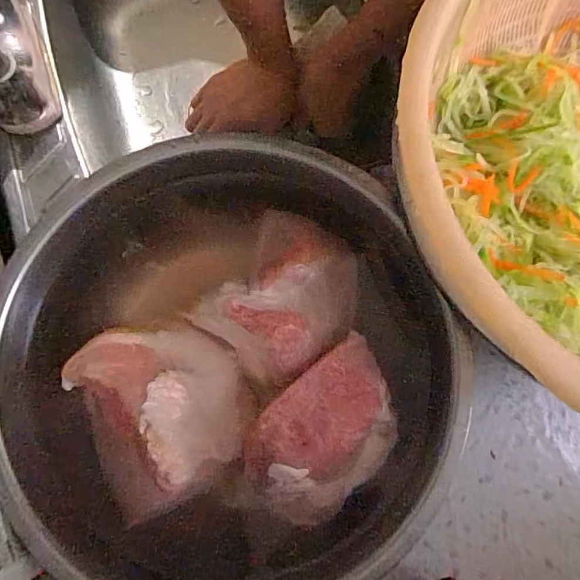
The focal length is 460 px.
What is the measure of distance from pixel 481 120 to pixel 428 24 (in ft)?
0.373

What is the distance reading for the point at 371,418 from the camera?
0.287 meters

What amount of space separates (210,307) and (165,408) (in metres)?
0.070

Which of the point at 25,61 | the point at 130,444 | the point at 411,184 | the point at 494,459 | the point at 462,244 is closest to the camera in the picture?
the point at 462,244

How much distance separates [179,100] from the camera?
2.036 feet

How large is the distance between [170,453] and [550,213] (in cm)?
29.5

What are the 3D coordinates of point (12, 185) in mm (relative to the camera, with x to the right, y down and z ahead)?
(-253, -95, 419)

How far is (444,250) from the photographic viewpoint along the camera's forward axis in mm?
239

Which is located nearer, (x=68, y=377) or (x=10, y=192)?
(x=68, y=377)

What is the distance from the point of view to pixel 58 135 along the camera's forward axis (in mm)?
438

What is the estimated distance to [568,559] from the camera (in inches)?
13.20

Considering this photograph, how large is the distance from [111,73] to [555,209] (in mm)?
546

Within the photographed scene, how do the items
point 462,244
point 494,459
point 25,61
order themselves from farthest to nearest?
point 25,61, point 494,459, point 462,244

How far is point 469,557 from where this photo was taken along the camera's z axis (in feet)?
1.105

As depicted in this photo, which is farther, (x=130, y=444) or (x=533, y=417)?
(x=533, y=417)

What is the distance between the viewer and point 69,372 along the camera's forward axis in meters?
0.271

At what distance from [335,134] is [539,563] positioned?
43.7 cm

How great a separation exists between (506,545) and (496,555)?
10 mm

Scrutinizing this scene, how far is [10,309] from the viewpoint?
28.1cm

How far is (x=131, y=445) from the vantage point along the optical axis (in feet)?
0.927

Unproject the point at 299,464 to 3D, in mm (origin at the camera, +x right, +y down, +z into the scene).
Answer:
(6, 103, 270)

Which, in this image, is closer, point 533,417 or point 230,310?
point 230,310

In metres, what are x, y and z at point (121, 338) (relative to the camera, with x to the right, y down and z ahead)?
(-0.107, 0.031, 0.290)
